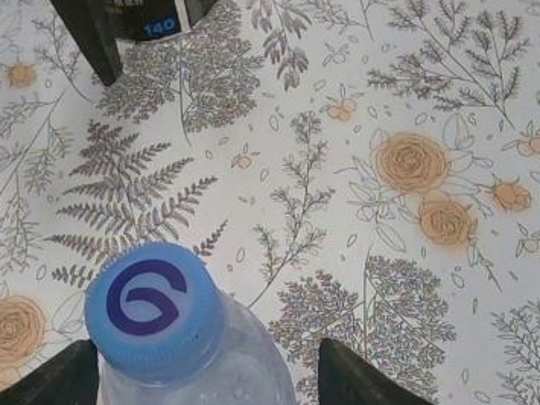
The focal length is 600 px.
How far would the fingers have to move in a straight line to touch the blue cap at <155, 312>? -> About 21 mm.
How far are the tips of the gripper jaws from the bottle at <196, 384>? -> About 13 mm.
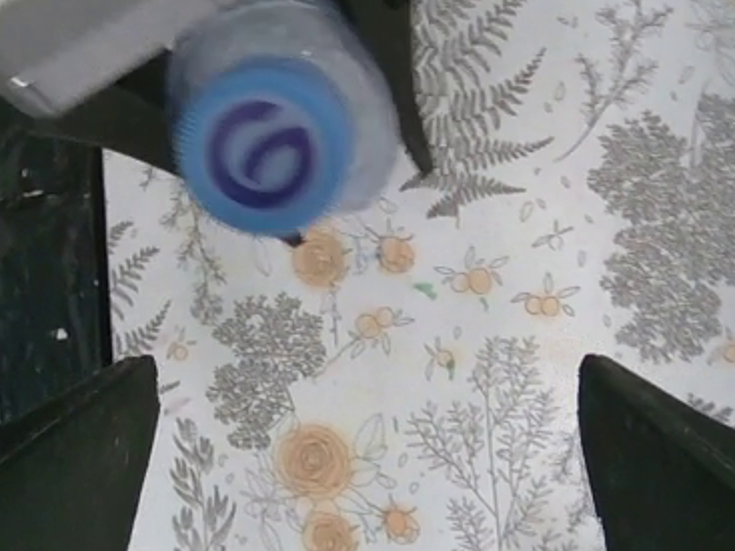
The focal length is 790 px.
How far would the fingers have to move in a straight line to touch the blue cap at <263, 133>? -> About 48 mm.
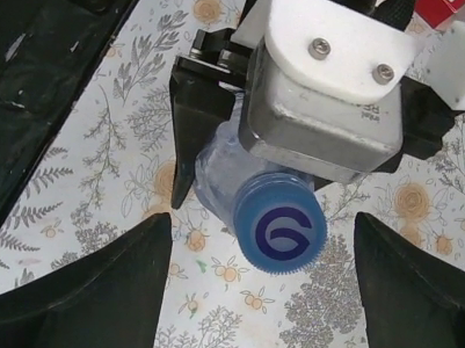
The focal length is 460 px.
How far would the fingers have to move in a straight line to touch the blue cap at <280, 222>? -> About 7 mm.
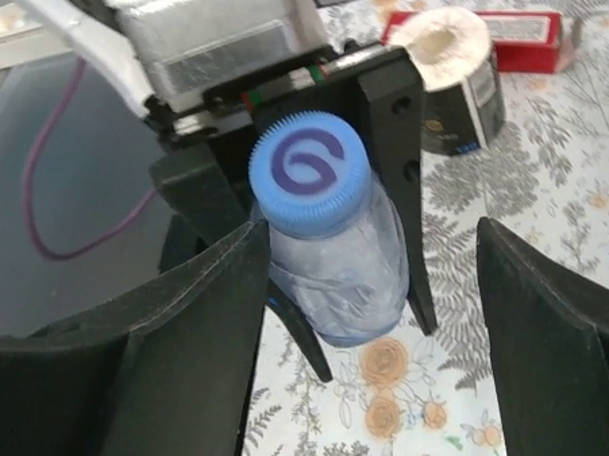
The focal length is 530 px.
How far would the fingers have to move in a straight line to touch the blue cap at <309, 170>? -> About 27 mm.
